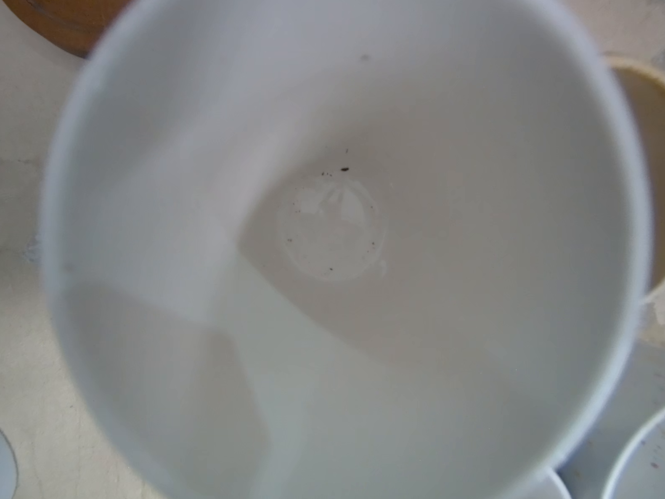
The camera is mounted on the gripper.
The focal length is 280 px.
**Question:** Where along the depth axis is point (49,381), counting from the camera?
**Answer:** 0.175 metres.

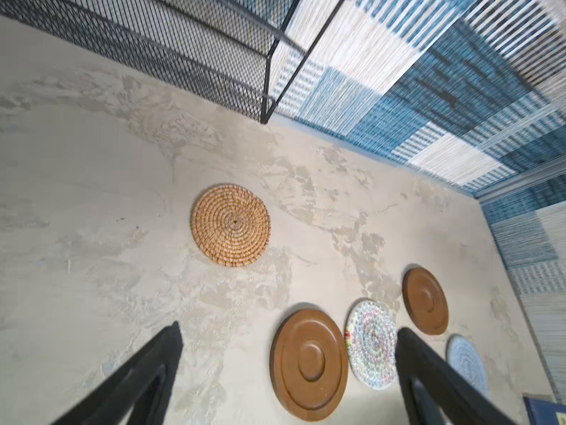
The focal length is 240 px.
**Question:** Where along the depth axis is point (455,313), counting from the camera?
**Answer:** 0.456 metres.

